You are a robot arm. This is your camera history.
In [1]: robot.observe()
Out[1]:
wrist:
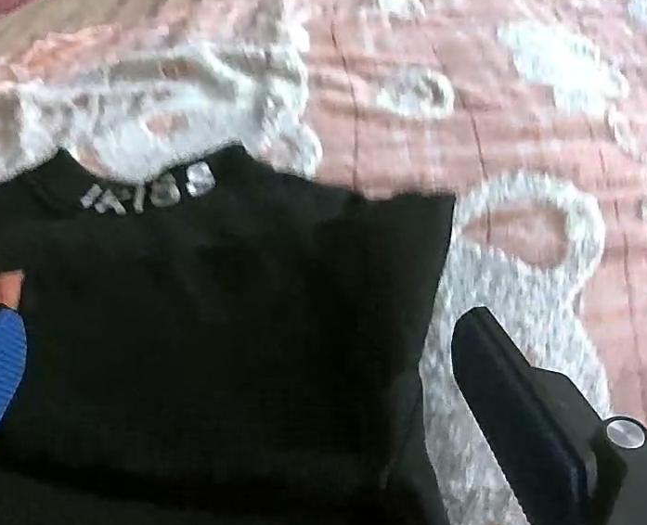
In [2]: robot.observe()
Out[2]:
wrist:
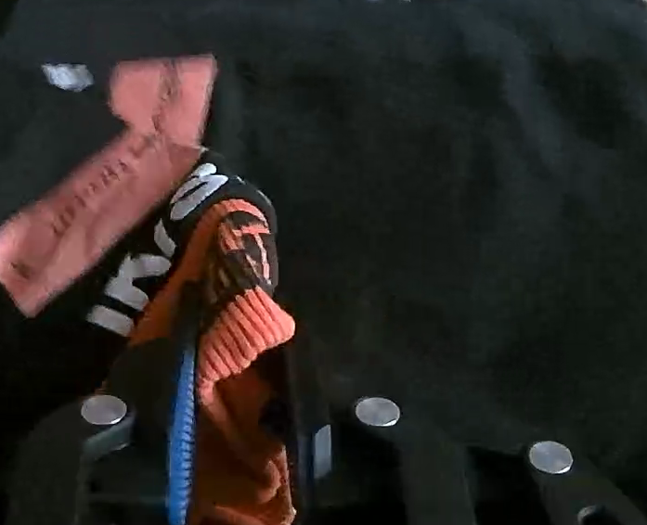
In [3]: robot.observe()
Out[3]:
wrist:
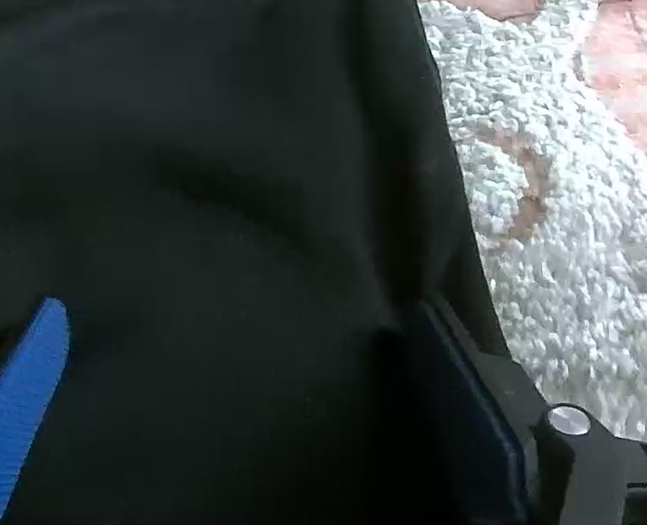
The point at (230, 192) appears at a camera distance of 5.2 inches.
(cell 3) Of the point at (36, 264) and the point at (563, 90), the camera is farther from the point at (563, 90).
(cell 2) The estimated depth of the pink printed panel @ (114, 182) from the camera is 6.4 inches.
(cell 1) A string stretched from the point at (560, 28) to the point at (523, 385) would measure 17.8 inches.
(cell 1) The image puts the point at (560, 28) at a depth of 17.5 inches.
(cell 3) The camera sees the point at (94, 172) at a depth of 5.4 inches.
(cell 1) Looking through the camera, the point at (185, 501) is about 8.8 inches away.
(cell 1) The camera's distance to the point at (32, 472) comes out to 9.1 inches.
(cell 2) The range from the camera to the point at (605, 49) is 7.2 inches.
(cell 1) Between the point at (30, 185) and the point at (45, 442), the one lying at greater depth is the point at (30, 185).
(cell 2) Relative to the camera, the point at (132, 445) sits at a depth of 3.0 inches.
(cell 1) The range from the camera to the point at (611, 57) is 15.9 inches.
